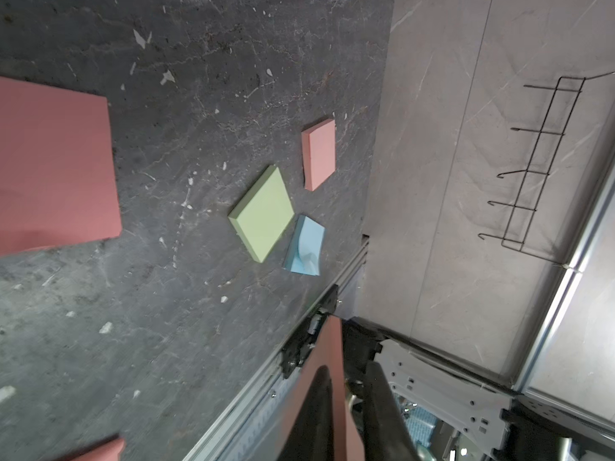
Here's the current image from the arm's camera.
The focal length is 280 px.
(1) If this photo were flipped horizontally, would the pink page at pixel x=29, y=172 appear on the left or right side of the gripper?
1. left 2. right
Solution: 2
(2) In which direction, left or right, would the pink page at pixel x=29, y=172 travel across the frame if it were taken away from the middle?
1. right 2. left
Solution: 2
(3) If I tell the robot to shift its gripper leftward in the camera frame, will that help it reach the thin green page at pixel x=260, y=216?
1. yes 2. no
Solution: 1
